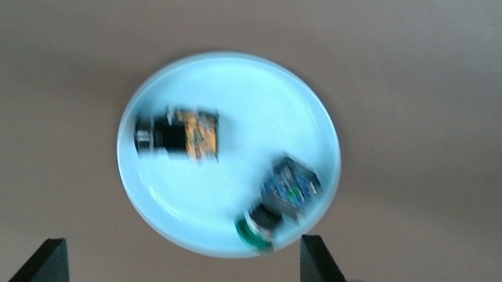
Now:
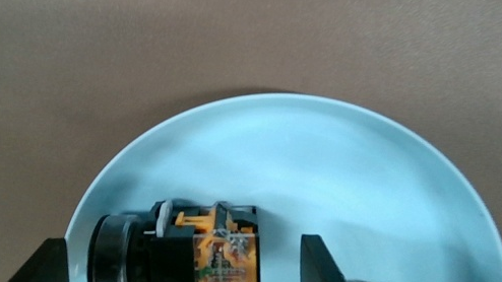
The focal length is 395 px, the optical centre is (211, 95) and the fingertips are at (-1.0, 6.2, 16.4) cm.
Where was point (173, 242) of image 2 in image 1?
[177, 128]
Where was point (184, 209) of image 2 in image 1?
[181, 111]
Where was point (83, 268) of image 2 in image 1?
[130, 141]
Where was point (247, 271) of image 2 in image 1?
[211, 142]
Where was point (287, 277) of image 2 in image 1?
[233, 147]
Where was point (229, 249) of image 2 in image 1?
[203, 131]
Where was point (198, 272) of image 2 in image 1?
[188, 142]
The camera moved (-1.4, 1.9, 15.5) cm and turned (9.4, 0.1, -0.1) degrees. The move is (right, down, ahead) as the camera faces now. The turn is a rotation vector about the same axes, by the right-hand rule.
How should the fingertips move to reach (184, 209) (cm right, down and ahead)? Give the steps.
In image 1: (181, 111)
Lens distortion: small
Without the rotation = (181, 111) rotated by (-9.4, -0.1, 0.1) degrees = (180, 177)
Shift in y = 177 - 209 = -32 px
Pixels from centre = 177 - 95 = 82 px
Depth = (focal length × move down - pixels from centre × move ahead) / shift = (395 × 1.9 - 82 × 15.5) / (-32) = (750.5 - 1271) / (-32) = -520.5 / (-32) = 16.3 cm
Right of the camera = (x - centre x) × depth / focal length = (184 - 211) × 16.3 / 395 = -1.1 cm
Down from the camera = (y - centre y) × depth / focal length = (209 - 95) × 16.3 / 395 = 4.7 cm
From the fingertips = (right, down, depth) - fingertips = (-1.1, 4.7, 16.3) - (-1.0, 6.2, 16.4) = (-0.1, -1.5, -0.1) cm
Would the fingertips close on that exact spot? maybe
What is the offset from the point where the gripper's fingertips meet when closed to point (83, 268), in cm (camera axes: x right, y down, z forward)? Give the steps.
In image 1: (130, 141)
Lens distortion: small
Without the rotation = (130, 141) rotated by (-9.4, -0.1, 0.1) degrees = (126, 208)
Shift in y = 208 - 268 = -60 px
Pixels from centre = 208 - 95 = 113 px
Depth = (focal length × move down - pixels from centre × move ahead) / shift = (395 × 1.9 - 113 × 15.5) / (-60) = (750.5 - 1751.5) / (-60) = -1001 / (-60) = 16.7 cm
Right of the camera = (x - centre x) × depth / focal length = (83 - 211) × 16.7 / 395 = -5.4 cm
Down from the camera = (y - centre y) × depth / focal length = (268 - 95) × 16.7 / 395 = 7.3 cm
From the fingertips = (right, down, depth) - fingertips = (-5.4, 7.3, 16.7) - (-1.0, 6.2, 16.4) = (-4.4, 1.1, 0.3) cm
Would the fingertips close on that exact spot? maybe
